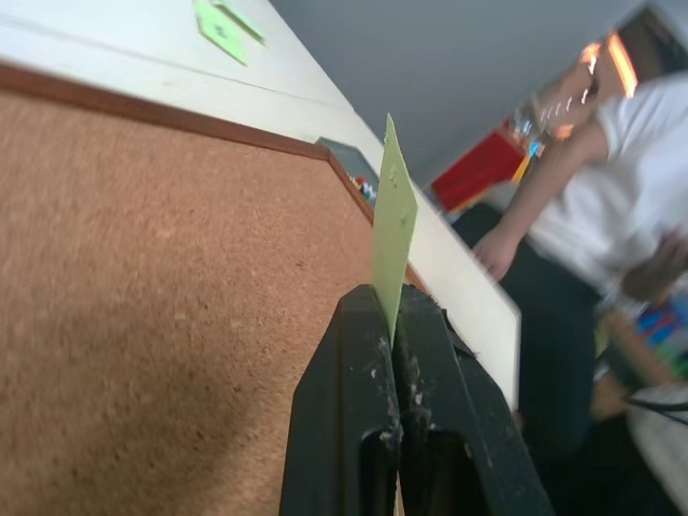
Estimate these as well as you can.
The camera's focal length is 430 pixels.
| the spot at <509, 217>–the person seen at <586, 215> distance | 17.2 centimeters |
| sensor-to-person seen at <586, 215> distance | 89.0 centimeters |
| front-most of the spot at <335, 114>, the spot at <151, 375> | The spot at <151, 375> |
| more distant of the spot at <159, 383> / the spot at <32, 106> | The spot at <32, 106> |
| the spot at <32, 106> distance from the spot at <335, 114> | 43.9 centimeters |
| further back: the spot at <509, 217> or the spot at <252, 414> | The spot at <509, 217> |
